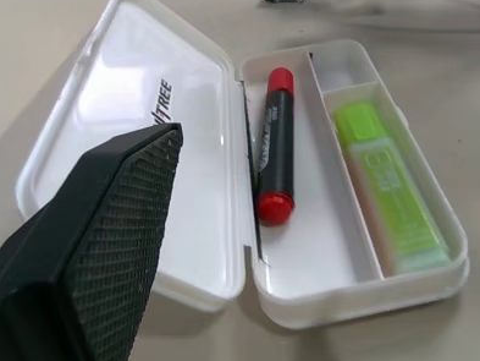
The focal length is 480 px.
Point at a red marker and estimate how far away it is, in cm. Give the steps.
Location: (275, 170)
Edges: (261, 146), (292, 146)
Span in the image = 292 − 261 = 31 px
True span ≈ 1.5 cm
Distance from the camera = focal length × true span / span in the image = 480 × 1.5 / 31 = 23.2 cm
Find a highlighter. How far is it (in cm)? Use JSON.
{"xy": [407, 239], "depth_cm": 19.5}
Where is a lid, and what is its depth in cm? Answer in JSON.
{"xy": [147, 70], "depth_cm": 24.4}
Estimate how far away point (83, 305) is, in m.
0.061
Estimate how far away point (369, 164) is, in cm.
23.2
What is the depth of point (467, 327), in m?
0.183
